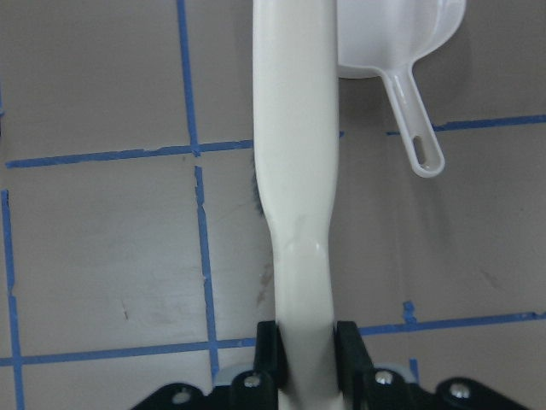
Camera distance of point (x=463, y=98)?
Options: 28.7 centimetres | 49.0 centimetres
49.0 centimetres
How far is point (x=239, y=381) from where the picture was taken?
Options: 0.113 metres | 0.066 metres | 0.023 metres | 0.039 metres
0.113 metres
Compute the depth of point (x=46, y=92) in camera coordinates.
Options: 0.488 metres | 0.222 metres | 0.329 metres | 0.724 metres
0.488 metres
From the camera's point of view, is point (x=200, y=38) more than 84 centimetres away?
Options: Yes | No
No
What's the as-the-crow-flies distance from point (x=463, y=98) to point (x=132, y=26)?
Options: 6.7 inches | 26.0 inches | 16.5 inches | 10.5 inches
16.5 inches
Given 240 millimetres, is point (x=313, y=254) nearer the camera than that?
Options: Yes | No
Yes
